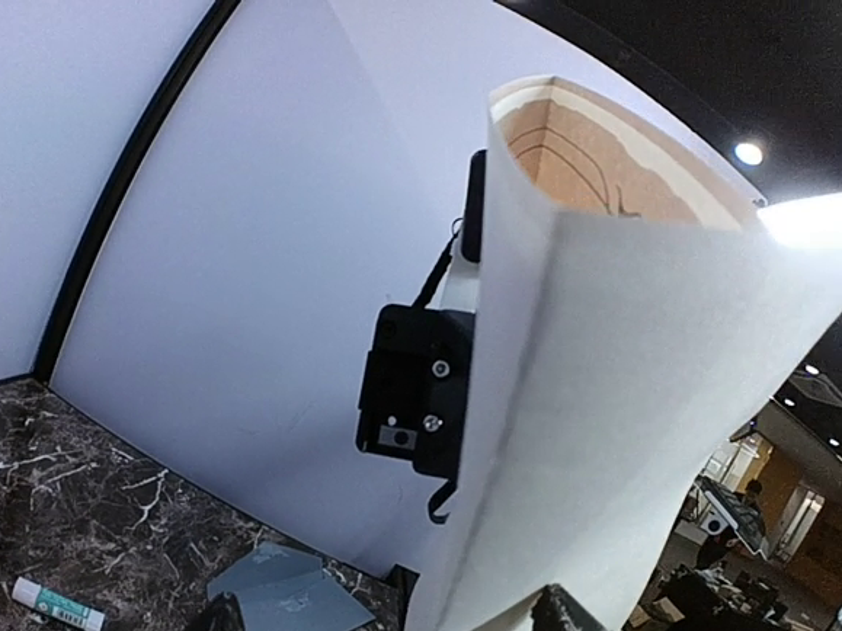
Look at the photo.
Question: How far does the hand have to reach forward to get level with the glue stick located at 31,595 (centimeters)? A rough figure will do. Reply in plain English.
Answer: Along the gripper's pointing direction, the glue stick located at 31,595 lies ahead of the fingertips by 15 cm.

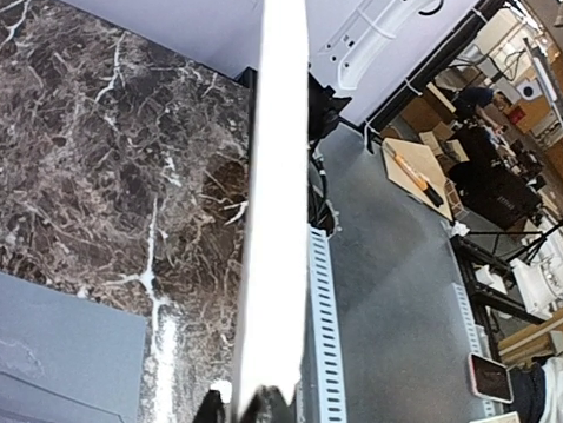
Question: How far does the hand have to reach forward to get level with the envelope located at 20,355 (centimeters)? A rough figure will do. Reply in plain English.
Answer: Along the gripper's pointing direction, the envelope located at 20,355 lies ahead of the fingertips by 13 cm.

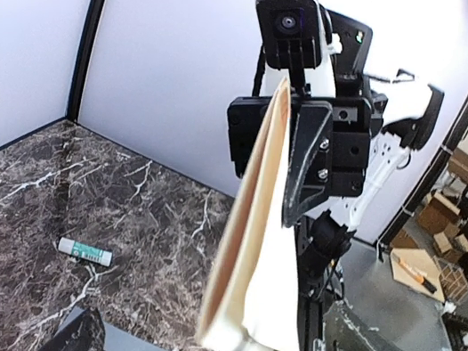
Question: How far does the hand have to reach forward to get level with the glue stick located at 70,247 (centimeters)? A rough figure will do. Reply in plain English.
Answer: Along the gripper's pointing direction, the glue stick located at 70,247 lies ahead of the fingertips by 29 cm.

